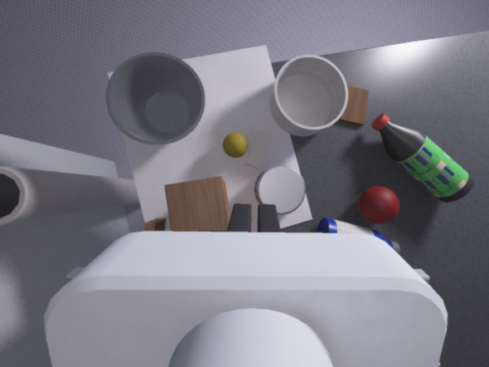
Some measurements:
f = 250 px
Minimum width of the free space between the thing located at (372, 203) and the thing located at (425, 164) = 56 millimeters
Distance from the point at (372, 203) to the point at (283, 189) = 152 millimeters
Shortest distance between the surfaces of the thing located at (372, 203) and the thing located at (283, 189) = 102 millimeters
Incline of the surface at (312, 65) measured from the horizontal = 89 degrees
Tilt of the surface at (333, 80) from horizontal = 89 degrees
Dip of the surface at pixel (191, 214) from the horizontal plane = 0 degrees
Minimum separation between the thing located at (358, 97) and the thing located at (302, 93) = 17 millimeters
